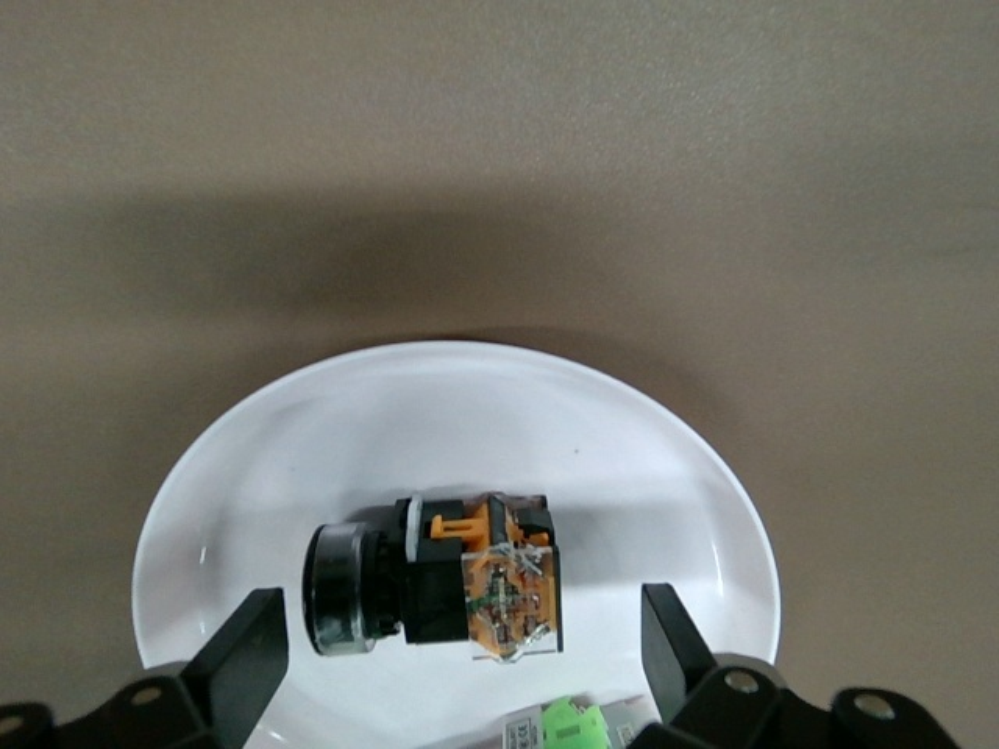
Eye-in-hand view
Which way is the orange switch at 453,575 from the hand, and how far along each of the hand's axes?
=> Left 0.1 inches, up 0.4 inches and back 0.4 inches.
